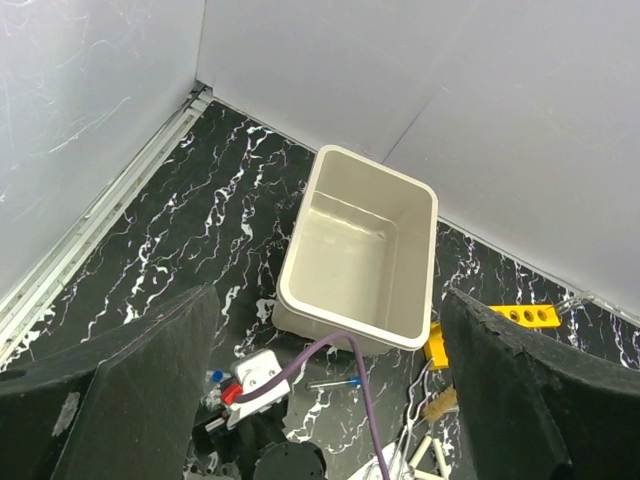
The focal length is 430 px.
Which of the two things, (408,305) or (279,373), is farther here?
(408,305)

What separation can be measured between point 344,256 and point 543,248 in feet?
1.50

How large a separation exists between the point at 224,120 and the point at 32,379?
31.67 inches

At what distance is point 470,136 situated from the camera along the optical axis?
76.4 centimetres

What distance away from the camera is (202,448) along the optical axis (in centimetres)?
47.6

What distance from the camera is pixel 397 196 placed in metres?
0.74

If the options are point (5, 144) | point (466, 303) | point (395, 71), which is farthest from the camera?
point (395, 71)

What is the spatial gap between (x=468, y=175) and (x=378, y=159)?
17.8 centimetres

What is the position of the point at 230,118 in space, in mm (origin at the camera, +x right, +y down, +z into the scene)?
(-170, -232, 833)

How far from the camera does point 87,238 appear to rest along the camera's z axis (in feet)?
2.06

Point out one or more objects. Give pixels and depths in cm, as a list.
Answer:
- beige bin (362, 251): 77.8 cm

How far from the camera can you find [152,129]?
0.77 meters

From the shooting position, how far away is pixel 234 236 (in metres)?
0.71

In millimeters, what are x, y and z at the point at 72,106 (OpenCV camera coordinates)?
(-294, -159, 520)

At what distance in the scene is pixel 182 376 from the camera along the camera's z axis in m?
0.12

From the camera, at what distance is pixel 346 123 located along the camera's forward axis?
0.82 metres

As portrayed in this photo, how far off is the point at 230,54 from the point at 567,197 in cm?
67.7

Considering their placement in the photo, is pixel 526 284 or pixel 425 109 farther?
pixel 526 284
